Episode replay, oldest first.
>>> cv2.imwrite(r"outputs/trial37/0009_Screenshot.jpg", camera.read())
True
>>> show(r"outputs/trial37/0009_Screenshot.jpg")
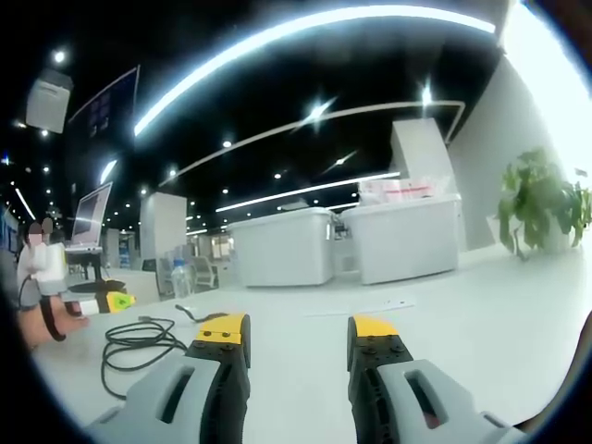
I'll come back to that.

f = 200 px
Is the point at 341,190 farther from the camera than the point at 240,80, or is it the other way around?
the point at 341,190
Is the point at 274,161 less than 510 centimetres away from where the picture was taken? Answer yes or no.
yes
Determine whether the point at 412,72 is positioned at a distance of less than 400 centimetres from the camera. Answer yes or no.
yes
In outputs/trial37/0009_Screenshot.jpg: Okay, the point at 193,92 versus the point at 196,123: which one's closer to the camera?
the point at 193,92
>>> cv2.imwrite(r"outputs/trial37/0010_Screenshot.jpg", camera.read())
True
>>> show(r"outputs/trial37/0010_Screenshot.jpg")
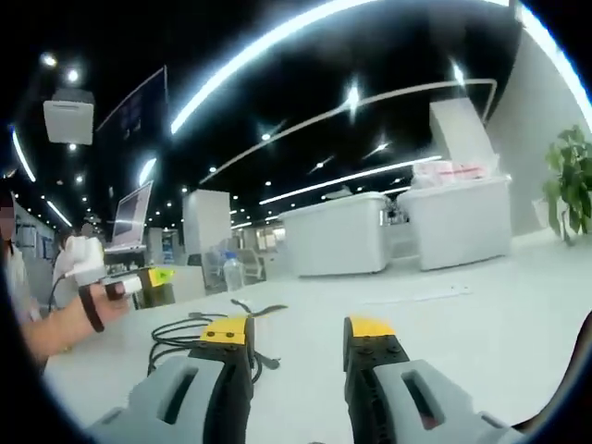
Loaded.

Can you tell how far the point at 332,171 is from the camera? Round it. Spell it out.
four hundred eighty-seven centimetres
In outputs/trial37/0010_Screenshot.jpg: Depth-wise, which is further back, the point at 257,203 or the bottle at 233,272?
the point at 257,203
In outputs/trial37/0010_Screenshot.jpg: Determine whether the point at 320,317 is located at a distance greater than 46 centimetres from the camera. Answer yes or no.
no
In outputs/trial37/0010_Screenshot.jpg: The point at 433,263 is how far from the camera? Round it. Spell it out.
forty-nine centimetres
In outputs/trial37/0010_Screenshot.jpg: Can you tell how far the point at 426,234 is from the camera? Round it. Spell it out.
forty-nine centimetres
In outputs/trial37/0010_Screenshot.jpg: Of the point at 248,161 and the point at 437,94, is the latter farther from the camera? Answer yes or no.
no
